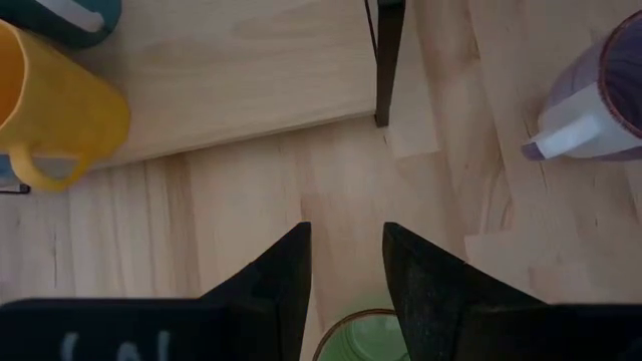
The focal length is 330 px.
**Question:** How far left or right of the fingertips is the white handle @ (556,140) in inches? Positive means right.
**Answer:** 5.5

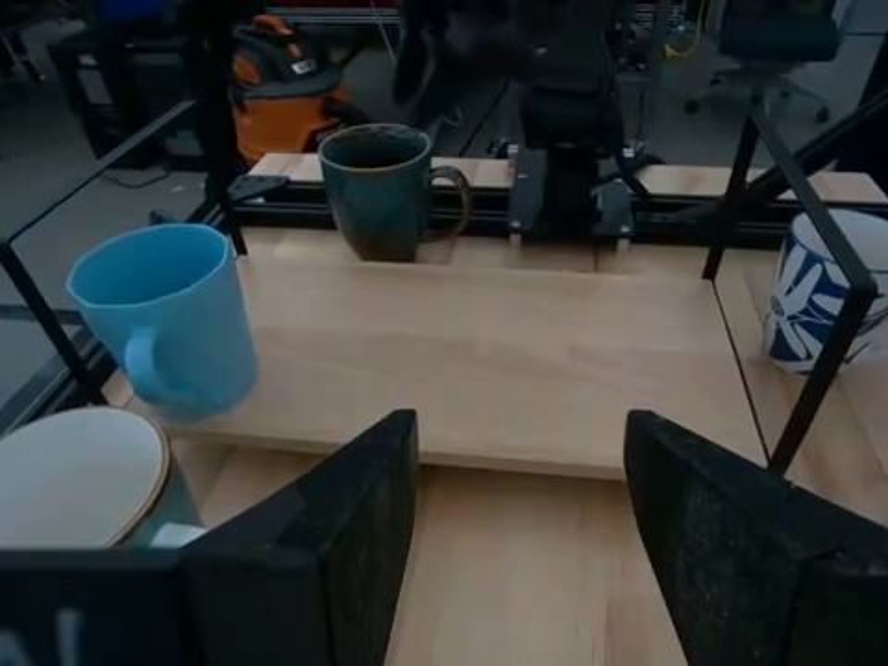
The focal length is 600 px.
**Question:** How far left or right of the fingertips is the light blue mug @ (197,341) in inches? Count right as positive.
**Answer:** -6.7

